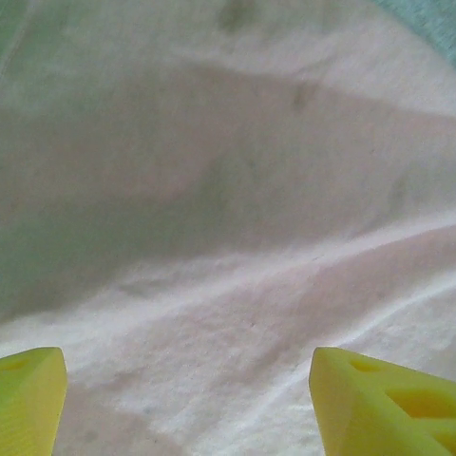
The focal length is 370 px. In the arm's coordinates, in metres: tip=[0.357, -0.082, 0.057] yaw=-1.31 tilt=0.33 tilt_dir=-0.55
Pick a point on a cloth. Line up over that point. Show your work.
Cloth: pixel (184, 194)
Spot straight below the gripper: (159, 303)
Offset right in the image ≈ 0.009 m
Offset up in the image ≈ 0.039 m
Image right, in the arm's axes = (cos(yaw), sin(yaw)) = (cos(-1.31), sin(-1.31)) = (0.258, -0.966)
Image up, in the arm's axes = (-sin(yaw), cos(yaw)) = (0.966, 0.258)
Move = offset right × image right + offset up × image up = 0.009 × (0.258, -0.966) + 0.039 × (0.966, 0.258) = (0.040, 0.001) m
New position = tip + move = (0.357, -0.082) + (0.040, 0.001) = (0.397, -0.081) m
Length of the move = √(0.040² + 0.001²) = 0.040 m
Lined up to begin with (within 0.02 m)? 0.040 ≥ 0.02, so no
